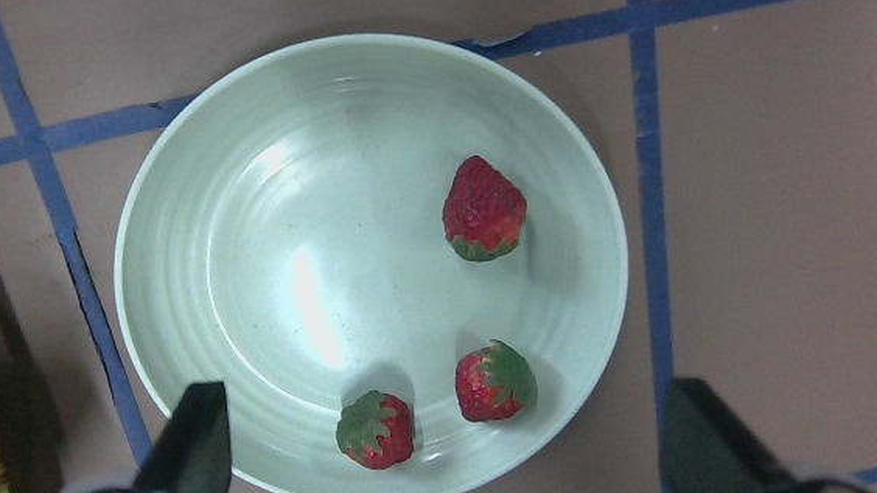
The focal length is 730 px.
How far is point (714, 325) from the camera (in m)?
0.316
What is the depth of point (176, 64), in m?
0.273
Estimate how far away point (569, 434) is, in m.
0.331
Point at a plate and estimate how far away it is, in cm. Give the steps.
Pixel: (288, 269)
Opposite edges: (115, 271), (625, 271)
Apparent size = 625 - 115 = 510 px
Actual size ≈ 19.2 cm
Depth = focal length * actual size / apparent size = 730 * 19.2 / 510 = 27.5 cm
